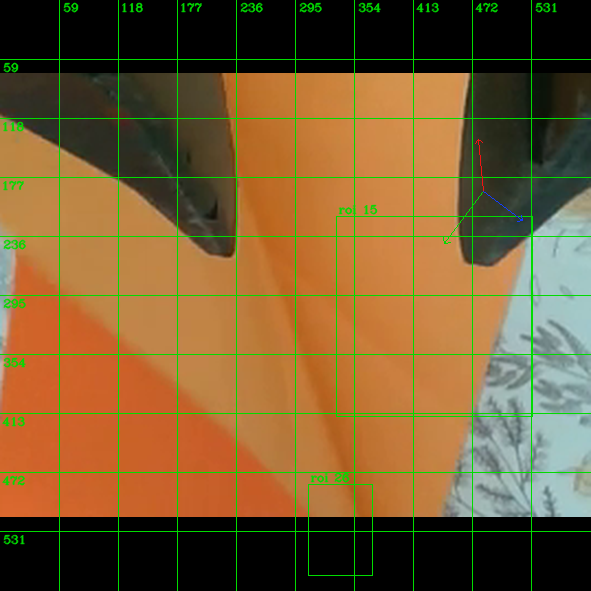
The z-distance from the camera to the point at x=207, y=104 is 122 mm.
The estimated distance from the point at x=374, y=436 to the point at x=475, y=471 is 50 mm.
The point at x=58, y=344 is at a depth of 511 mm.
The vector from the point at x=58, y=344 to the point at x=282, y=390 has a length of 163 mm.
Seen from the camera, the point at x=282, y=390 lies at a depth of 417 mm.
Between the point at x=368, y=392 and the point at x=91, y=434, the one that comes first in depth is the point at x=368, y=392.
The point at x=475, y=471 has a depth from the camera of 372 mm.
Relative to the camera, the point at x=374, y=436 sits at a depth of 396 mm.
